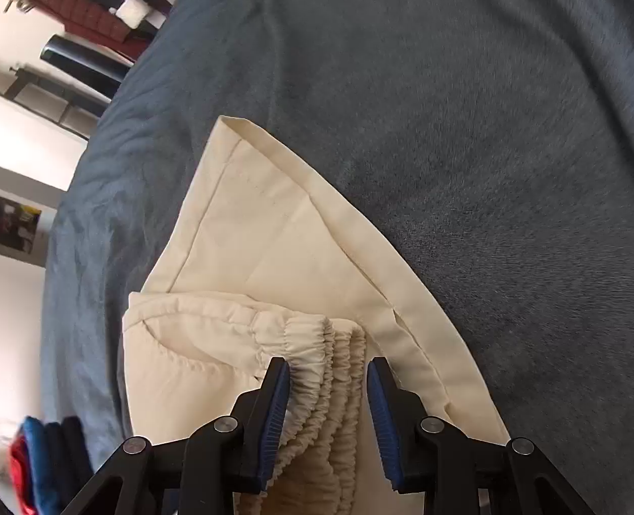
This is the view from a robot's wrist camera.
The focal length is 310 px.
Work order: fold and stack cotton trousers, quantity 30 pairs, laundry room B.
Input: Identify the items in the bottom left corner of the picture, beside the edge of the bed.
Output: They look like red, blue and dark folded fabric items.
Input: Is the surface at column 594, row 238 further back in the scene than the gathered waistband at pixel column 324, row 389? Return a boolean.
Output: false
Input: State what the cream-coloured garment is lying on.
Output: On a dark grey bedspread
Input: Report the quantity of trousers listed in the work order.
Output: The work order lists 30 pairs of trousers.
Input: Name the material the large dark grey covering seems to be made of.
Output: Soft, plush fabric
